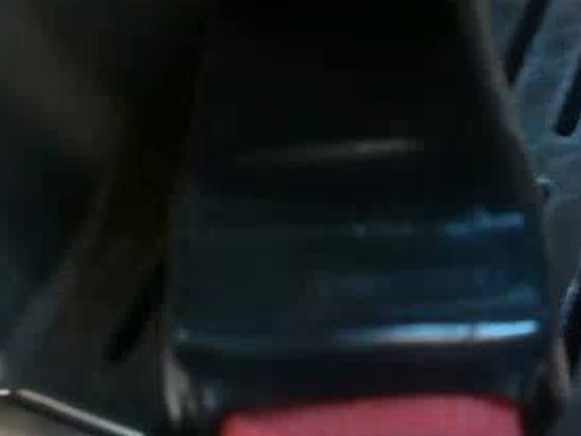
[request] the depth at the red-ended handle at (342, 179) (m)? Roughly is fine.
[reply] Somewhere near 0.08 m.
[request] Estimate depth: the spot at pixel (11, 265). Report lengths in m. Roughly is fine.
[reply] 0.24 m or so.
[request] Tell me how far into the scene the spot at pixel (26, 70) sits, measured from the camera. Report lengths in m. Roughly is fine.
[reply] Close to 0.22 m.
[request] From this vantage point, how far off is the spot at pixel (118, 133) (m)? Roughly is fine.
[reply] Its depth is about 0.26 m.
[request] Of the spot at pixel (284, 382) and the spot at pixel (36, 233), which sits deeper in the scene?
[reply] It would be the spot at pixel (36, 233).
[request] Not the pixel distance, the real one: how far is the red-ended handle at (342, 179) from the spot at pixel (26, 70) (m)? Roughly is fine.
[reply] I'd say 0.15 m.
